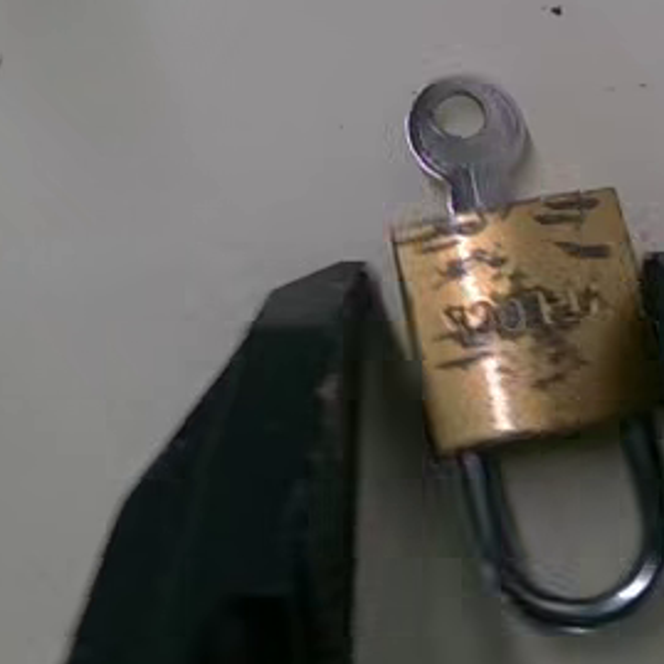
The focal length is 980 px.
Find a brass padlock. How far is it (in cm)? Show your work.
Location: (524, 290)
Edge pixels: (479, 79), (589, 629)
Size in the image = sqrt((589 - 479)^2 + (629 - 79)^2) = 561 px
Actual size ≈ 5.9 cm
Distance from the camera = focal length * actual size / size in the image = 980 * 5.9 / 561 = 10.3 cm
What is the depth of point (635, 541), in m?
0.098
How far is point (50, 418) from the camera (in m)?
0.100
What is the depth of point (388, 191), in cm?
11.1
